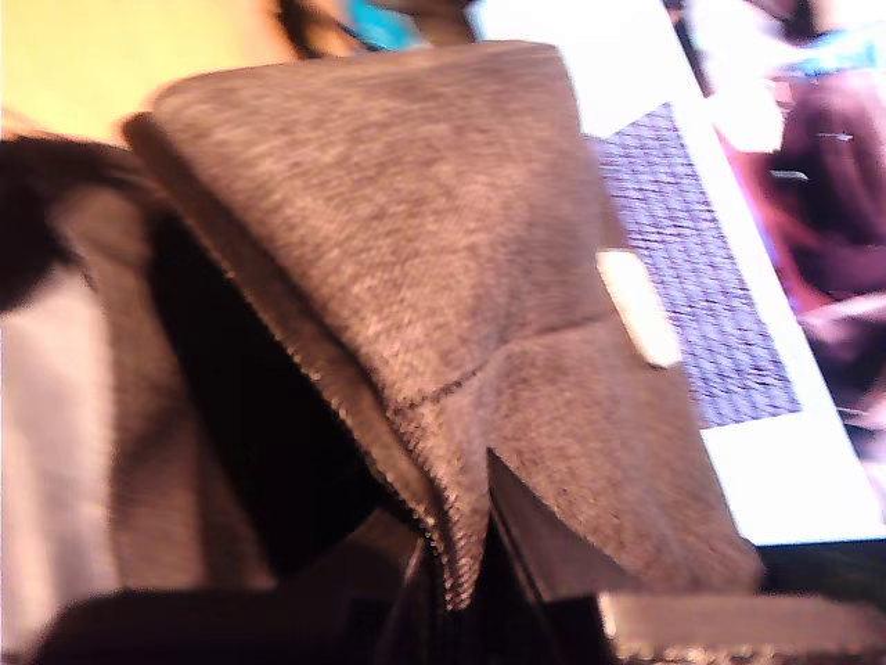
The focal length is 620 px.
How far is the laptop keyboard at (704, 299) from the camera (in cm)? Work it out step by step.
Real span ~ 26.5 cm
Endpoints: (631, 123), (754, 418)
Span in pixels = sqrt((754 - 631)**2 + (418 - 123)**2) = 320 px
Distance = focal length * real span / span in pixels = 620 * 26.5 / 320 = 51.3 cm
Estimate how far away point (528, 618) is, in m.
0.08
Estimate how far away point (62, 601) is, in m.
0.23
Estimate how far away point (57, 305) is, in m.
0.26
